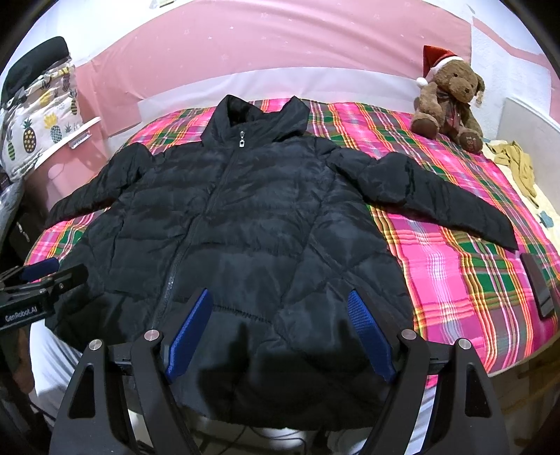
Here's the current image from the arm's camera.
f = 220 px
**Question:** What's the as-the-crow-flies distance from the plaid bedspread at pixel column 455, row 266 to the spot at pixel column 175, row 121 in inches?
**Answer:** 40.3

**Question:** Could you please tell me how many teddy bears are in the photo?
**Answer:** There is one teddy bear.

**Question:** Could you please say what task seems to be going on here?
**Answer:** The robot seems to be getting ready to handle or fold the black jacket laid out in front of it.

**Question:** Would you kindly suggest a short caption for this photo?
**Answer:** Robot grippers facing a spread-out black jacket

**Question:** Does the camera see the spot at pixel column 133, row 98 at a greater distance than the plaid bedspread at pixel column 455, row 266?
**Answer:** Yes.

